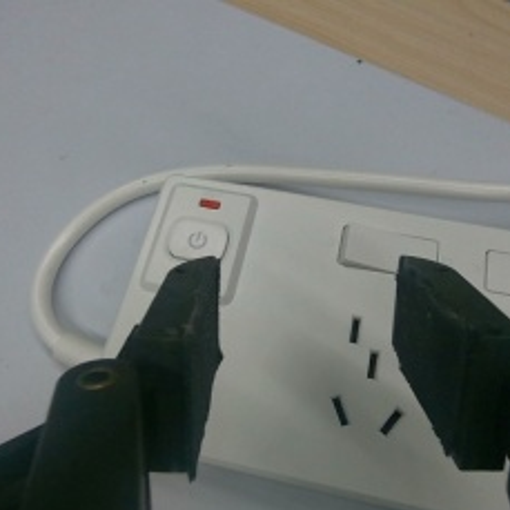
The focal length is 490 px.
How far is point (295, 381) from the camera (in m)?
0.13
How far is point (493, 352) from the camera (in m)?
0.07
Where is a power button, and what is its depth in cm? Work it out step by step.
Position in the image: (197, 237)
Edges: (169, 235), (226, 245)
Apparent size = √((226 - 169)² + (245 - 235)²) = 58 px
Real size ≈ 1.8 cm
Depth = focal length × real size / apparent size = 490 × 1.8 / 58 = 15.2 cm
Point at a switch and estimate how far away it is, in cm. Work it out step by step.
Position in the image: (373, 248)
Edges: (342, 243), (434, 259)
Apparent size = √((434 - 342)² + (259 - 243)²) = 93 px
Real size ≈ 2.8 cm
Depth = focal length × real size / apparent size = 490 × 2.8 / 93 = 14.8 cm
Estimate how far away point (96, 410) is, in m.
0.06
